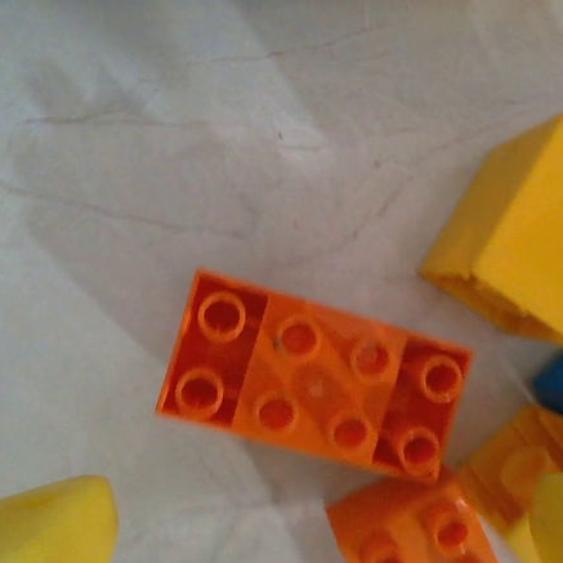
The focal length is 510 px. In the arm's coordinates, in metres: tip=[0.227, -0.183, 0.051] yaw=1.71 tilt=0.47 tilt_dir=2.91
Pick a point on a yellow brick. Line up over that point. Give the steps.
Yellow brick: at (548, 238)
Spot straight below the gripper: (296, 447)
Gap right in the picture ≈ 0.046 m
Gap up in the picture ≈ 0.049 m
Picture right, in the arm's axes = (cos(yaw), sin(yaw)) = (cos(1.71), sin(1.71)) = (-0.139, 0.990)
Picture up, in the arm's axes = (-sin(yaw), cos(yaw)) = (-0.990, -0.139)
Move = gap right × picture right + gap up × picture up = 0.046 × (-0.139, 0.990) + 0.049 × (-0.990, -0.139) = (-0.055, 0.039) m
Target = tip + move = (0.227, -0.183) + (-0.055, 0.039) = (0.172, -0.144) m
Length of the move = √((-0.055)² + 0.039²) = 0.067 m
Lined up before moving (within 0.02 m)? 0.067 ≥ 0.02, so no
